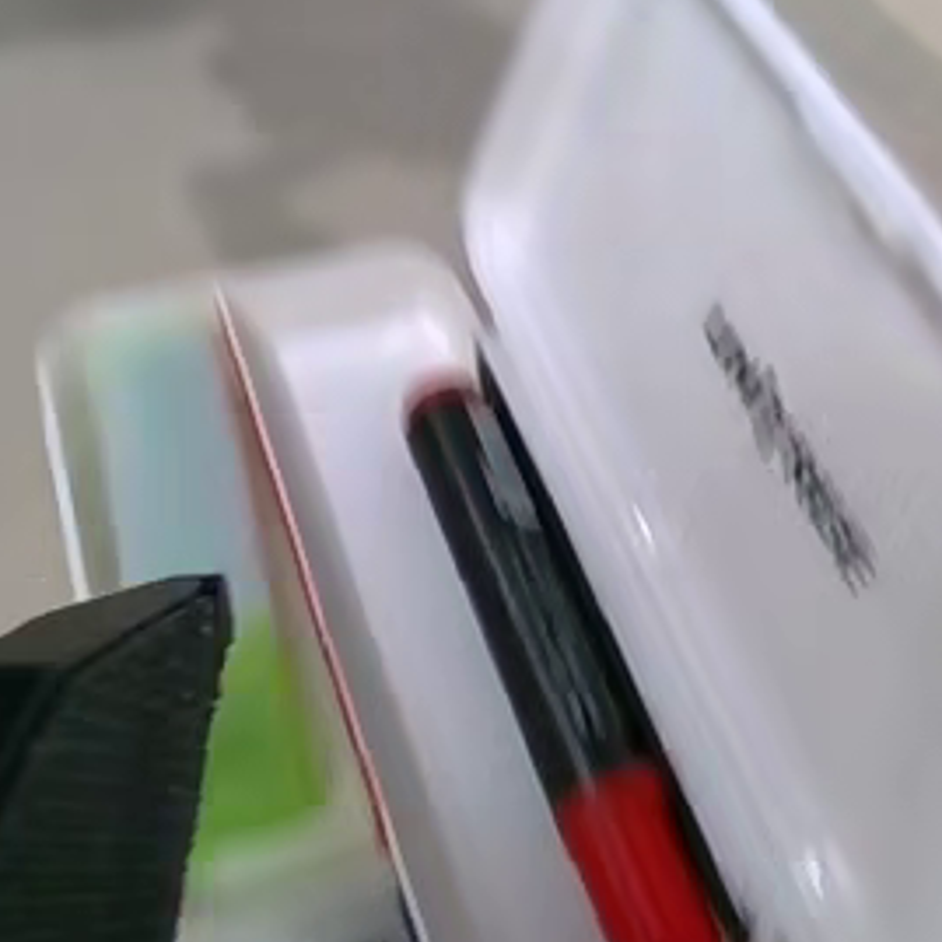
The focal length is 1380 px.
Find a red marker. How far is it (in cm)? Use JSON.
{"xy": [611, 786], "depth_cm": 21.3}
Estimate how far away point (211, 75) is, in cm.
36.1
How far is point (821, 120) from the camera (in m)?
0.177
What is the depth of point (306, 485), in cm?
27.1
